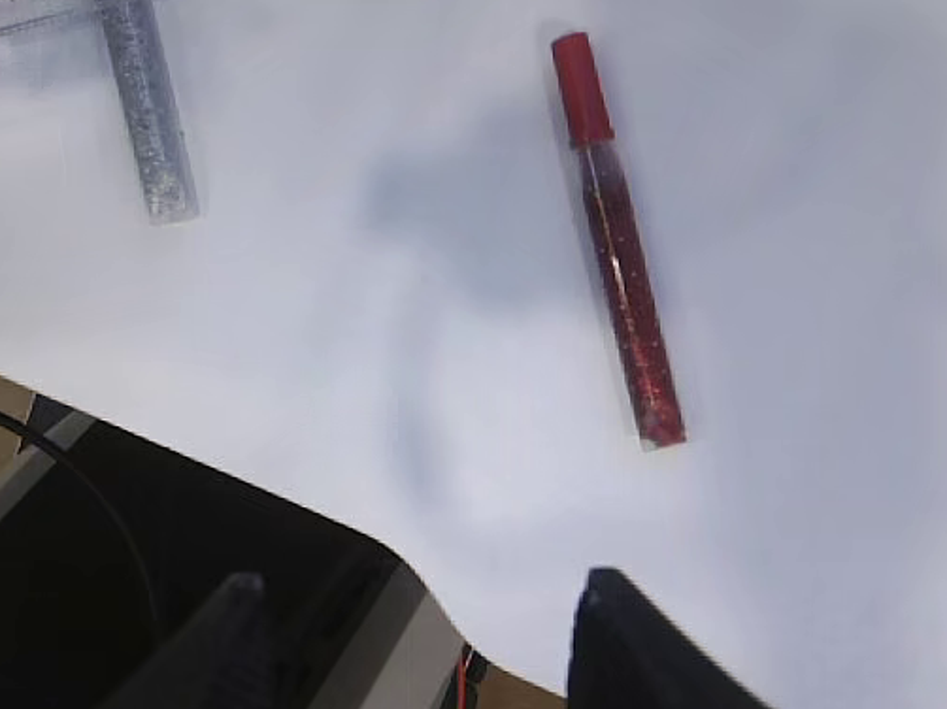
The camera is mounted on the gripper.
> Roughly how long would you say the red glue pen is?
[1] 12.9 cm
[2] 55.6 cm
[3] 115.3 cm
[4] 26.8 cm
1
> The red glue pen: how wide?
1.5 cm
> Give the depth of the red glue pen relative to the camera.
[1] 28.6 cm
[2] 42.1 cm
1
